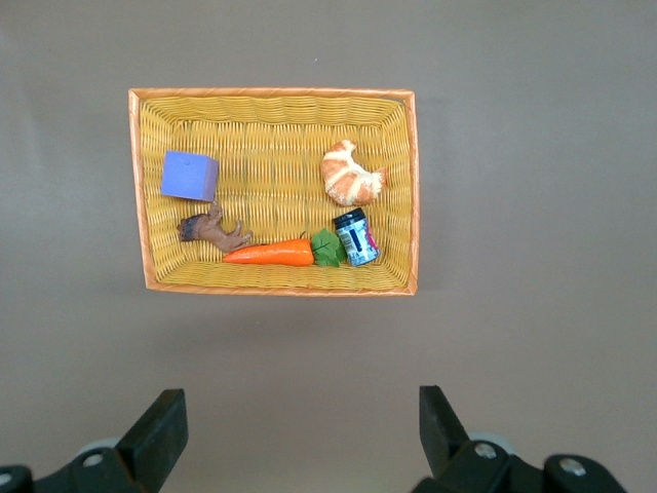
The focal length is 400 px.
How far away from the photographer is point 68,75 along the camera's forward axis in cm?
60.7

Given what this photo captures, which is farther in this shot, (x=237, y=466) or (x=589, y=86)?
(x=237, y=466)

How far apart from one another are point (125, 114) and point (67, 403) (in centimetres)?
48.6

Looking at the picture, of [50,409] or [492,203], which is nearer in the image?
[492,203]

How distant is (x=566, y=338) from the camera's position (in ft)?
2.082

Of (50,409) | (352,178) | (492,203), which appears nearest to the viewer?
(352,178)

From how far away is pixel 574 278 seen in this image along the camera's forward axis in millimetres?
624

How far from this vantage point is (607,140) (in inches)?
23.63

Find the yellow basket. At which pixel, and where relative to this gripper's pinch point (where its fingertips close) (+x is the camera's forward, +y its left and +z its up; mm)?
(273, 92), offset (373, 67, 270)

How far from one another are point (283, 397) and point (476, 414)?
0.319 meters

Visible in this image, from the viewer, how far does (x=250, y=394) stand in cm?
65.2

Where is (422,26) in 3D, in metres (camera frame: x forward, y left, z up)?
(0.589, -0.137, 0.332)

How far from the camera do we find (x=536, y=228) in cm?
61.7

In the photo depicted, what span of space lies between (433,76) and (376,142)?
13.1cm

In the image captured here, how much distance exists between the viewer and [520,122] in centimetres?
60.1

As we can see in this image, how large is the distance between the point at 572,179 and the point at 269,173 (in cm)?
46.7

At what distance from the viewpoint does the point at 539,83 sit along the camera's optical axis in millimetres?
594

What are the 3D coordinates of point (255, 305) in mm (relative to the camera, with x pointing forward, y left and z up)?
(638, 122, -92)
